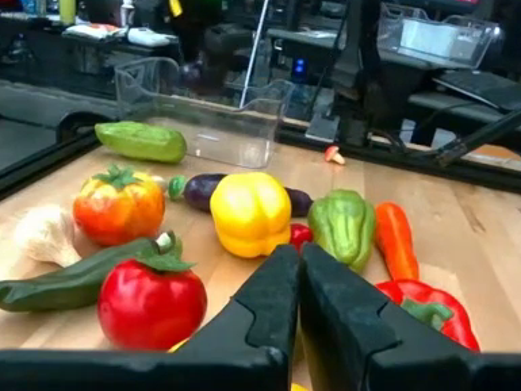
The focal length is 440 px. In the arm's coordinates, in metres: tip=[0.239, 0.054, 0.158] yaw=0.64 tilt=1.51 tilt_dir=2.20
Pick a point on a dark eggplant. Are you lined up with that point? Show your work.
Dark eggplant: at (202, 184)
Spot straight below the gripper: below the image
Error right in the image ~ -0.054 m
Error up in the image ~ 0.354 m
Image right, in the arm's axes = (cos(yaw), sin(yaw)) = (cos(0.64), sin(0.64)) = (0.802, 0.597)
Image up, in the arm's axes = (-sin(yaw), cos(yaw)) = (-0.597, 0.802)
Move = error right * image right + error up * image up = -0.054 * (0.802, 0.597) + 0.354 * (-0.597, 0.802) = (-0.255, 0.252) m
New position = tip + move = (0.239, 0.054) + (-0.255, 0.252) = (-0.016, 0.306) m
Distance to move = sqrt((-0.255)**2 + 0.252**2) = 0.359 m
Lined up (within 0.02 m)? 0.359 >= 0.02, so no
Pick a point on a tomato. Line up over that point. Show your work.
Tomato: at (121, 198)
Spot straight below the gripper: below the image
Error right in the image ~ -0.117 m
Error up in the image ~ 0.259 m
Image right, in the arm's axes = (cos(yaw), sin(yaw)) = (cos(0.64), sin(0.64)) = (0.802, 0.597)
Image up, in the arm's axes = (-sin(yaw), cos(yaw)) = (-0.597, 0.802)
Move = error right * image right + error up * image up = -0.117 * (0.802, 0.597) + 0.259 * (-0.597, 0.802) = (-0.248, 0.138) m
New position = tip + move = (0.239, 0.054) + (-0.248, 0.138) = (-0.009, 0.192) m
Distance to move = sqrt((-0.248)**2 + 0.138**2) = 0.284 m
Lined up before the move (within 0.02 m)? 0.284 >= 0.02, so no
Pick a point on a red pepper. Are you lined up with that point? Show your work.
Red pepper: at (431, 303)
Spot straight below the gripper: below the image
Error right in the image ~ 0.113 m
Error up in the image ~ 0.128 m
Image right, in the arm's axes = (cos(yaw), sin(yaw)) = (cos(0.64), sin(0.64)) = (0.802, 0.597)
Image up, in the arm's axes = (-sin(yaw), cos(yaw)) = (-0.597, 0.802)
Move = error right * image right + error up * image up = 0.113 * (0.802, 0.597) + 0.128 * (-0.597, 0.802) = (0.014, 0.170) m
New position = tip + move = (0.239, 0.054) + (0.014, 0.170) = (0.253, 0.224) m
Distance to move = sqrt(0.014**2 + 0.170**2) = 0.171 m
Lined up (within 0.02 m)? 0.171 >= 0.02, so no
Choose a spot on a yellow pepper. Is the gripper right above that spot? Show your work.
Yellow pepper: at (249, 202)
Spot straight below the gripper: below the image
Error right in the image ~ -0.002 m
Error up in the image ~ 0.274 m
Image right, in the arm's axes = (cos(yaw), sin(yaw)) = (cos(0.64), sin(0.64)) = (0.802, 0.597)
Image up, in the arm's axes = (-sin(yaw), cos(yaw)) = (-0.597, 0.802)
Move = error right * image right + error up * image up = -0.002 * (0.802, 0.597) + 0.274 * (-0.597, 0.802) = (-0.165, 0.219) m
New position = tip + move = (0.239, 0.054) + (-0.165, 0.219) = (0.074, 0.273) m
Distance to move = sqrt((-0.165)**2 + 0.219**2) = 0.274 m
Lined up (within 0.02 m)? 0.274 >= 0.02, so no
